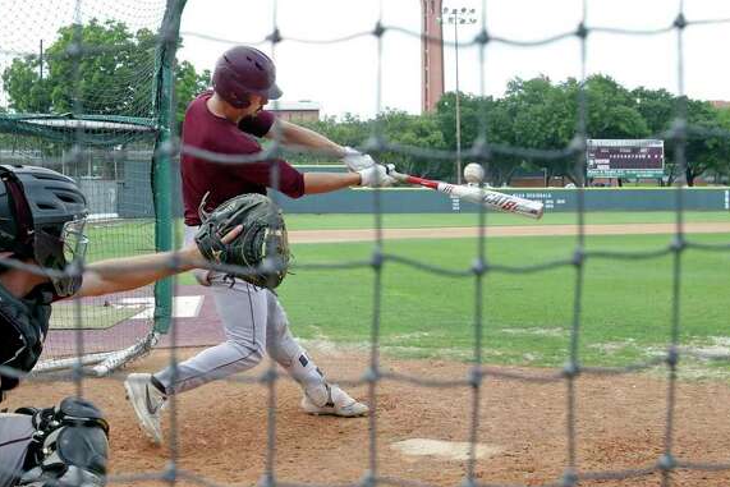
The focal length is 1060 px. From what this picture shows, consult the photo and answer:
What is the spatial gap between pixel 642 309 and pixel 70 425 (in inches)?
309

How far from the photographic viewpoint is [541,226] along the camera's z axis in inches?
1006

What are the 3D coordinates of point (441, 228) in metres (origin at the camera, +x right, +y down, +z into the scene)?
(1.86, -0.38, 26.08)

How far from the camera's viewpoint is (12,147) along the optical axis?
7037 mm

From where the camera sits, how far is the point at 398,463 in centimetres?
457

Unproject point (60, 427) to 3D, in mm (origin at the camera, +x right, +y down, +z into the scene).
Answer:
(-869, 526, 2974)

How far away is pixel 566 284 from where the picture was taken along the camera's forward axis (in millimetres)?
12300

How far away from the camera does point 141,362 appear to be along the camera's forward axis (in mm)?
6914

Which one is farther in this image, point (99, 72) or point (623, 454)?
point (99, 72)

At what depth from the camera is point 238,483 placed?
4259mm

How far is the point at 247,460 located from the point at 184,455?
0.31 metres

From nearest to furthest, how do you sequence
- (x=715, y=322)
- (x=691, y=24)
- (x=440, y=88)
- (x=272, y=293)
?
1. (x=691, y=24)
2. (x=440, y=88)
3. (x=272, y=293)
4. (x=715, y=322)

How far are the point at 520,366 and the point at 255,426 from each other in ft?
7.44

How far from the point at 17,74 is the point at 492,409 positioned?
3174 millimetres

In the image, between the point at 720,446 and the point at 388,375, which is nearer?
the point at 388,375

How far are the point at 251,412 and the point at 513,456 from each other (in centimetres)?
162

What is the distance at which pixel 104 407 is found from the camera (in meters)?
5.63

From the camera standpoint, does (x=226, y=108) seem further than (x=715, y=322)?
No

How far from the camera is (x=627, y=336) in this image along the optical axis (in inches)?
328

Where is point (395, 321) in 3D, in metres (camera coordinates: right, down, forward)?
(0.26, 0.69, 9.34)

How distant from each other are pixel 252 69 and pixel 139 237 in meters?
3.78

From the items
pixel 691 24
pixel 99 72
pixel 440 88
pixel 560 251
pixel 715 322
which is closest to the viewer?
pixel 691 24

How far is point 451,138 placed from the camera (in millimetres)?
6731
